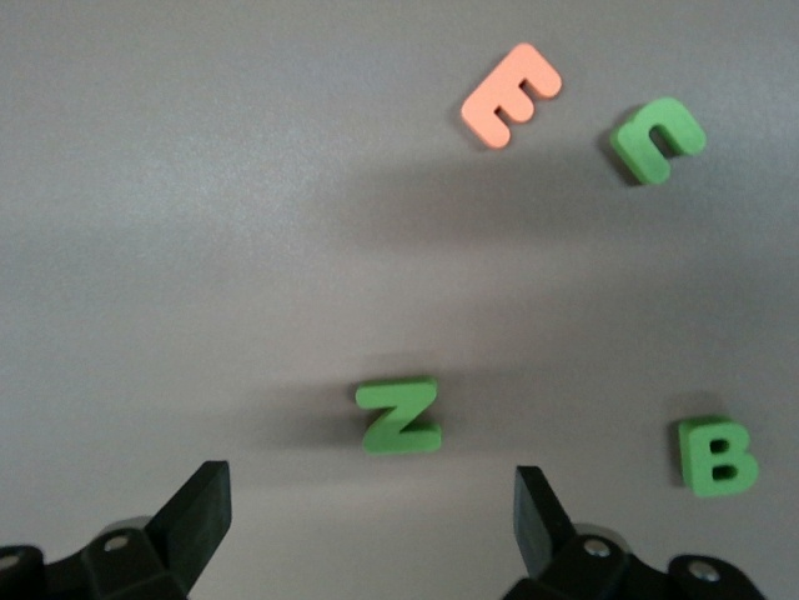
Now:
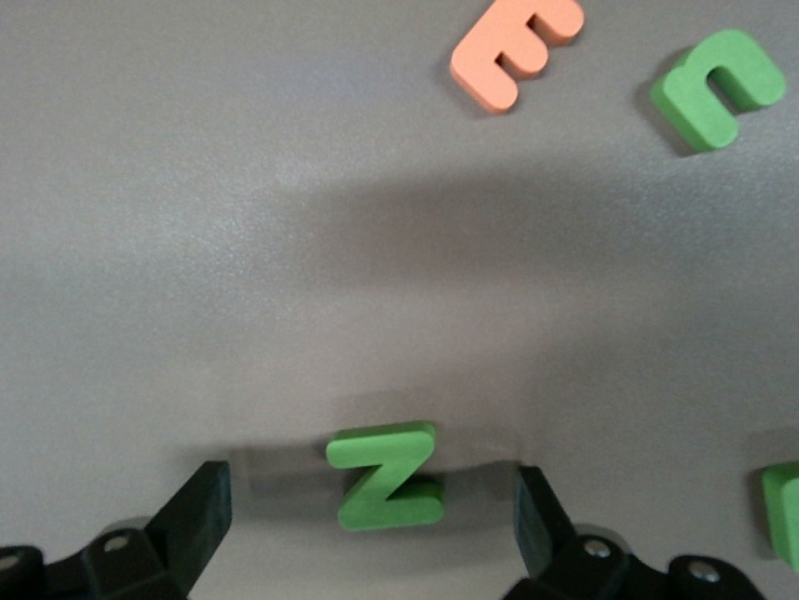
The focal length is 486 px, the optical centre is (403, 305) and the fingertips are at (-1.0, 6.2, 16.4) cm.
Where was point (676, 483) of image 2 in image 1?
[614, 430]
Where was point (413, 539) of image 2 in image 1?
[418, 463]
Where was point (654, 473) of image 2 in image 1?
[599, 422]
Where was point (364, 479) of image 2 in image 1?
[383, 416]
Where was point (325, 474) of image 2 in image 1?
[351, 408]
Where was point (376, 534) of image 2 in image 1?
[391, 457]
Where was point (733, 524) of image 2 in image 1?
[655, 462]
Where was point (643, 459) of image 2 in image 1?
[591, 411]
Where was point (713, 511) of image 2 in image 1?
[641, 452]
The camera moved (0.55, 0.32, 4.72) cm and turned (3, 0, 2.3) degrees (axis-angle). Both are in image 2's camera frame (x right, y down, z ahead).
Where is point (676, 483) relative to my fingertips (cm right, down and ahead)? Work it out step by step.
In image 1: (614, 430)
Lens distortion: small
With the camera's turn undone = (614, 430) rotated by (-3, 0, -2.3) degrees = (623, 449)
Shift in x = 623 - 676 = -53 px
Pixels from centre = 623 - 403 = 220 px
Depth = (focal length * move right - pixels from centre * move ahead) / shift = (486 * 0.55 - 220 * 4.72) / (-53) = (267.3 - 1038.4) / (-53) = -771.1 / (-53) = 14.5 cm
Right of the camera = (x - centre x) * depth / focal length = (676 - 403) * 14.5 / 486 = 8.1 cm
Down from the camera = (y - centre y) * depth / focal length = (483 - 305) * 14.5 / 486 = 5.3 cm
Offset = (right, down, depth) - fingertips = (8.1, 5.3, 14.5) - (-1.0, 6.2, 16.4) = (9.1, -0.9, -1.9) cm
Is that point where the fingertips would close? no
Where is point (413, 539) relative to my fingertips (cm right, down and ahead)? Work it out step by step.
In image 1: (418, 463)
Lens distortion: small
With the camera's turn undone = (418, 463) rotated by (-3, 0, -2.3) degrees = (425, 491)
Shift in y = 491 - 539 = -48 px
Pixels from centre = 491 - 305 = 186 px
Depth = (focal length * move down - pixels from centre * move ahead) / shift = (486 * 0.32 - 186 * 4.72) / (-48) = (155.52 - 877.92) / (-48) = -722.4 / (-48) = 15.0 cm
Right of the camera = (x - centre x) * depth / focal length = (413 - 403) * 15.0 / 486 = 0.3 cm
Down from the camera = (y - centre y) * depth / focal length = (539 - 305) * 15.0 / 486 = 7.2 cm
Offset = (right, down, depth) - fingertips = (0.3, 7.2, 15.0) - (-1.0, 6.2, 16.4) = (1.3, 1.0, -1.4) cm
Is that point where the fingertips would close? yes
